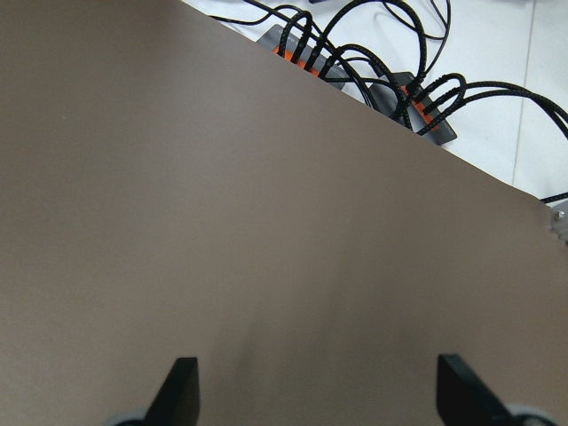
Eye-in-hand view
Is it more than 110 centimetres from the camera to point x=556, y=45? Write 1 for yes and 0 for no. 0
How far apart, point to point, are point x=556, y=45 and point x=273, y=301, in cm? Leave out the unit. 61.2
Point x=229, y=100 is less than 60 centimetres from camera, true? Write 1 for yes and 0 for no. 1
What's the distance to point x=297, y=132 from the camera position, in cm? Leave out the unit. 30.2
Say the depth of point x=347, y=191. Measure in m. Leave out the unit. 0.298
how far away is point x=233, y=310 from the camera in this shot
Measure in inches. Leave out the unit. 9.3
